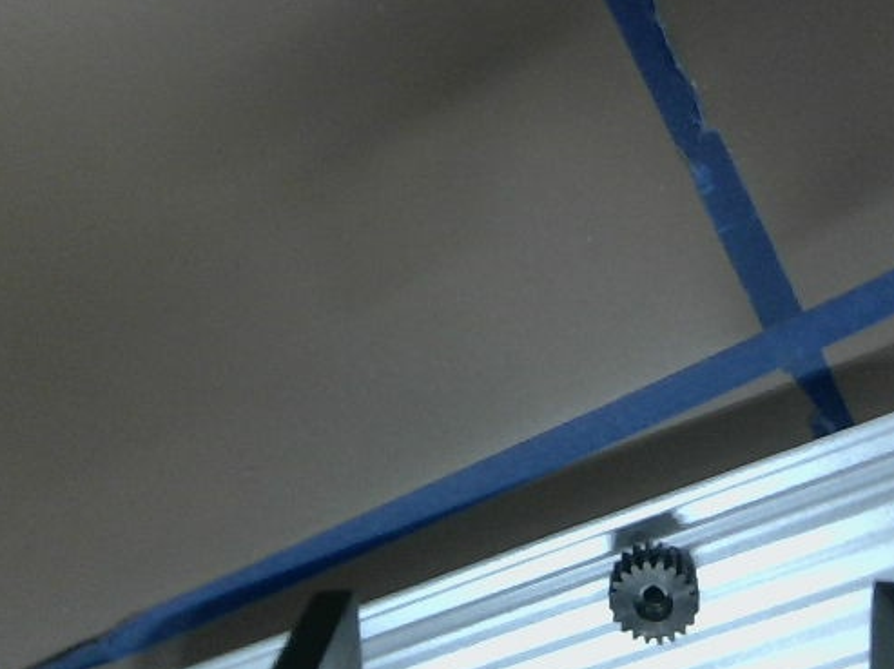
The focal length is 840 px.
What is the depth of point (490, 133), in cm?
19.5
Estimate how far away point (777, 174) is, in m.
0.192
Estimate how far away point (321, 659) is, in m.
0.122
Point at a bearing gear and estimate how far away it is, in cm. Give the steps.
Location: (655, 597)
Edge pixels: (654, 544), (654, 639)
Span in pixels = 639 - 544 = 95 px
True span ~ 2.2 cm
Depth = focal length * true span / span in pixels = 840 * 2.2 / 95 = 19.5 cm
